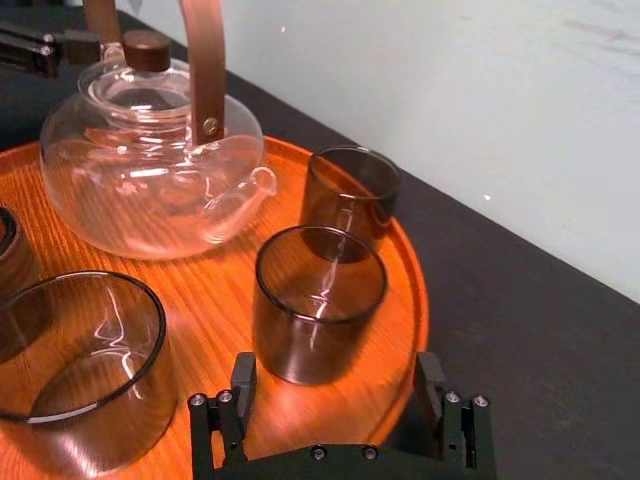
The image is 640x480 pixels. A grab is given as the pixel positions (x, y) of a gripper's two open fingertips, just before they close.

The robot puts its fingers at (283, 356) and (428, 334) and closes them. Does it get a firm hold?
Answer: No

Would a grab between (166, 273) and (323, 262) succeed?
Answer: No

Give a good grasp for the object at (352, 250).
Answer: [[234, 284], [393, 326]]

